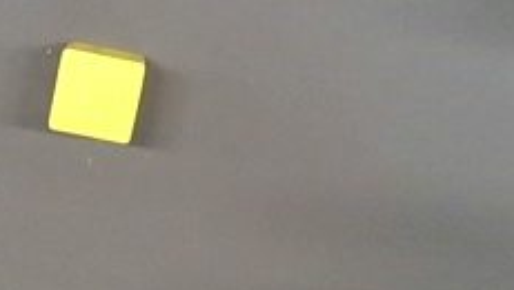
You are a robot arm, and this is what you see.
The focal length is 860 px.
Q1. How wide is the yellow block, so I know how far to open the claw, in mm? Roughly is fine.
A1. 48

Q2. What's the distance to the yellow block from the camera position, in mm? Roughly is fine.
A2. 507

